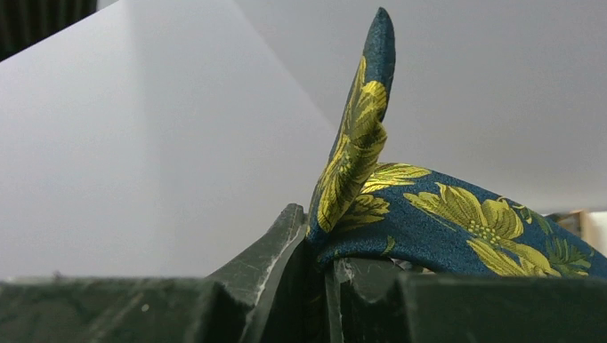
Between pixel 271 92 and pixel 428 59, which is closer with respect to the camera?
pixel 428 59

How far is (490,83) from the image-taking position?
70.5 cm

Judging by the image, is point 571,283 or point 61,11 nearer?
point 571,283

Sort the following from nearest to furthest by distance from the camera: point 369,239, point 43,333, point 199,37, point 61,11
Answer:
point 43,333 → point 369,239 → point 199,37 → point 61,11

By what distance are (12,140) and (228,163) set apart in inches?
16.12

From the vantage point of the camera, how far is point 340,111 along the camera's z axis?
40.75 inches

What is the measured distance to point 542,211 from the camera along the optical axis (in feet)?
2.746

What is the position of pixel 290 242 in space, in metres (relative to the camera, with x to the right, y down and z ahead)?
(-0.003, 0.018, 0.102)

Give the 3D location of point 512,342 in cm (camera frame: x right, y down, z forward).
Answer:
(1.7, 1.4, 3.0)

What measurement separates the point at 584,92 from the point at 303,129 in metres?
0.639

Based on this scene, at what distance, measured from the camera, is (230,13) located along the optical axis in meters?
0.985

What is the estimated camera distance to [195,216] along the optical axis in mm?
868

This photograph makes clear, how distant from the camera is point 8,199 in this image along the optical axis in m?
0.699

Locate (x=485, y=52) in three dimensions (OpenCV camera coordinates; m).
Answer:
(0.326, -0.213, 0.670)

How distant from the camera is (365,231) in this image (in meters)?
0.104

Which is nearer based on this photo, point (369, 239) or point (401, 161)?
point (369, 239)

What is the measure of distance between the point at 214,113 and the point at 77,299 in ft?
3.026

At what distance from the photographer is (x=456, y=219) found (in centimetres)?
12.1

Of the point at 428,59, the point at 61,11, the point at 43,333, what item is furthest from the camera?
the point at 61,11

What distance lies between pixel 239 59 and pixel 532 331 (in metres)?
1.009

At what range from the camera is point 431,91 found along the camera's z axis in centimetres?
80.4

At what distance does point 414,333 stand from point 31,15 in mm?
4082

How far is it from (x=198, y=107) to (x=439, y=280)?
923 millimetres
